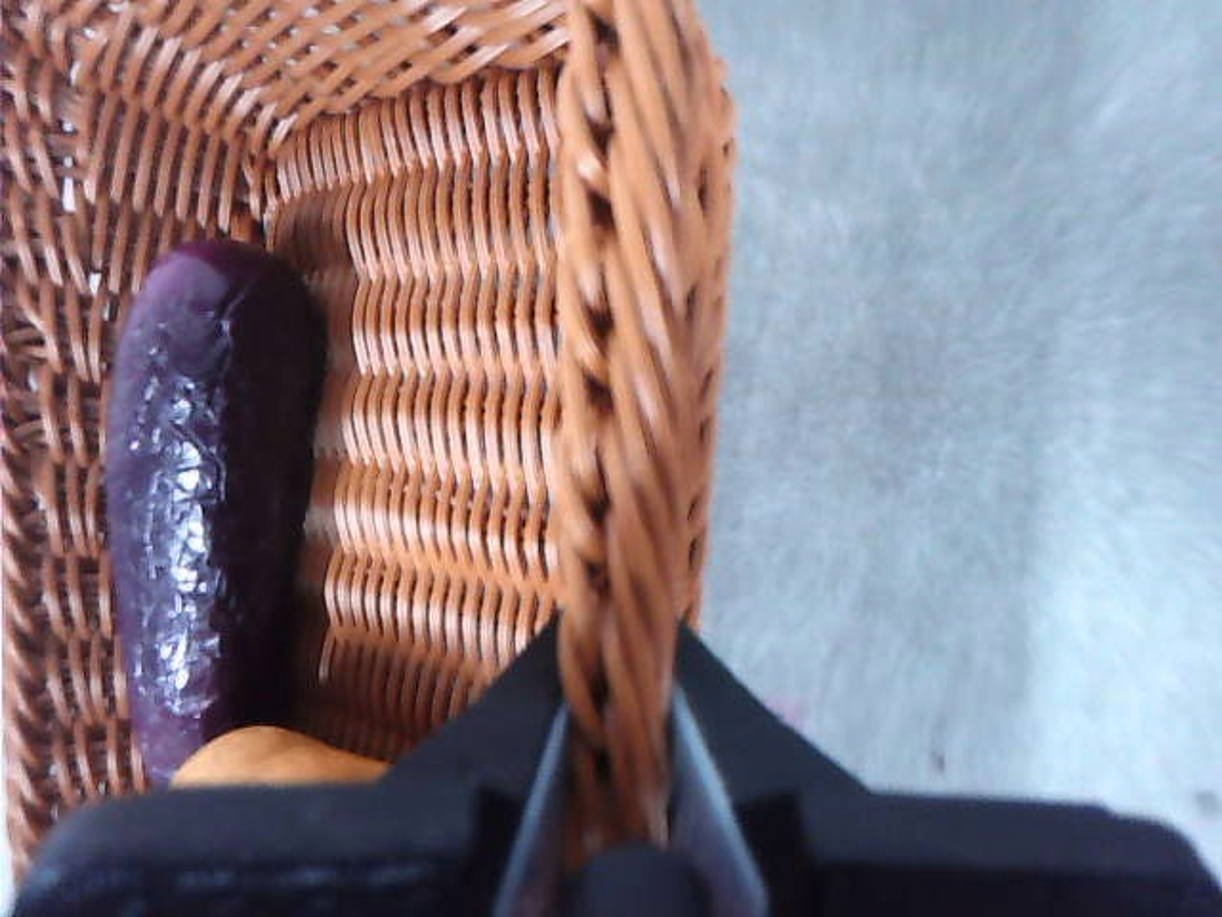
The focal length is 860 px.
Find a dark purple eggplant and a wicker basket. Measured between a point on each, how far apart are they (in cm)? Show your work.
Dark purple eggplant: at (218, 362), depth ≈ 17.8 cm
Wicker basket: at (489, 180), depth ≈ 18.0 cm
Difference across the image ≈ 6.7 cm
Depth difference = 18.0 − 17.8 = 0.2 cm
Distance = √(difference across the image² + depth difference²) = √(6.7² + 0.2²) = 6.7 cm
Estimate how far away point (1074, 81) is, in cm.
19.7
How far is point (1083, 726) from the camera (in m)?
0.194
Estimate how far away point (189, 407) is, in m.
0.178
